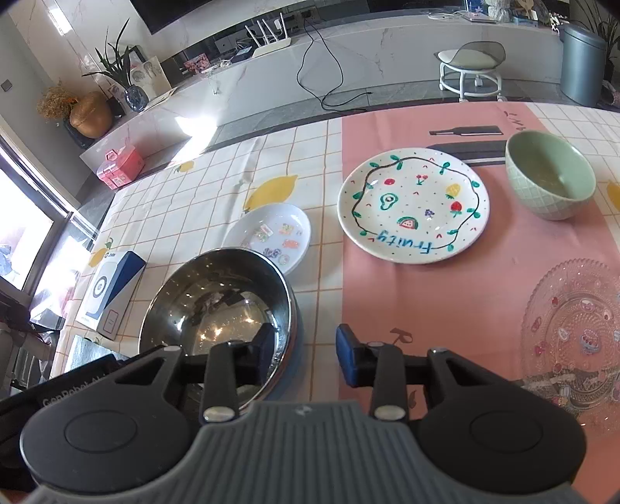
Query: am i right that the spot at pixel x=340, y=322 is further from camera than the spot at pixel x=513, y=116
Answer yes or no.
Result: No
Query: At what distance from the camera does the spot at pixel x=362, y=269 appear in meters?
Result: 0.238 metres.
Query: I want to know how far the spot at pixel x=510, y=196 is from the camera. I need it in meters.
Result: Looks like 0.223 metres.
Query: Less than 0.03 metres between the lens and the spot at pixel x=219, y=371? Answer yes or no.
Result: No
